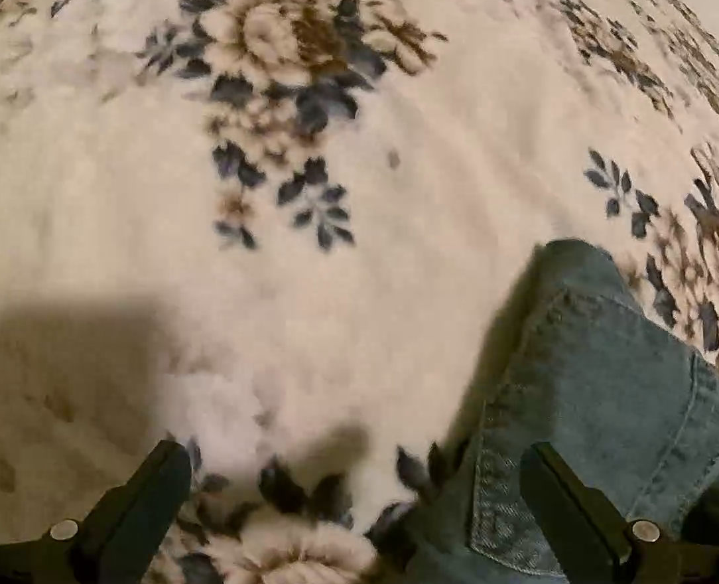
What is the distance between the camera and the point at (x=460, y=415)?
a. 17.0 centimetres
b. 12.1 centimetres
a
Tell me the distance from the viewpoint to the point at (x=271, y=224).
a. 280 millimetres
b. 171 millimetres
b
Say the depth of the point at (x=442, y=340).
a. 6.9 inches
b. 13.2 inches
a
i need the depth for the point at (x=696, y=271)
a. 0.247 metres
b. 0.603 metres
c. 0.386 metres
a
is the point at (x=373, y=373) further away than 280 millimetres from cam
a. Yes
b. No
b
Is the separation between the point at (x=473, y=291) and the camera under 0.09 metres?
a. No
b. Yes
a
